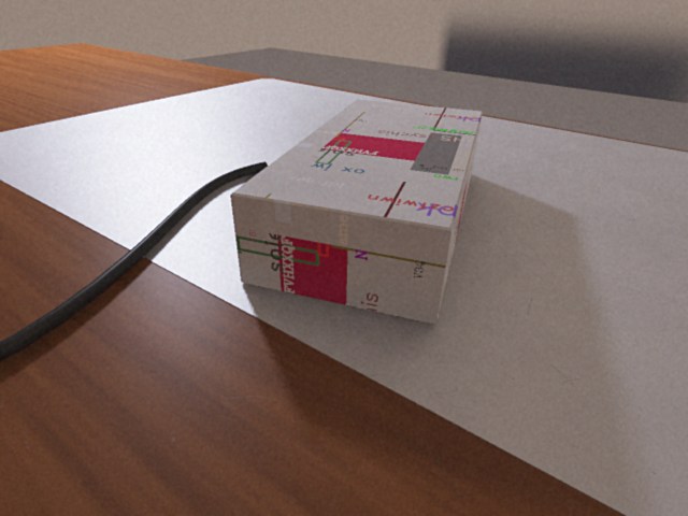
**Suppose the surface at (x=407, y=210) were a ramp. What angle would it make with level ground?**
0 degrees

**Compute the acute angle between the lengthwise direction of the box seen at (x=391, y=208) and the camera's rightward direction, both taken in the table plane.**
72 degrees

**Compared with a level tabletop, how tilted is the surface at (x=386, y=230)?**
90 degrees

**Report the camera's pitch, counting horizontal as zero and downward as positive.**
32 degrees

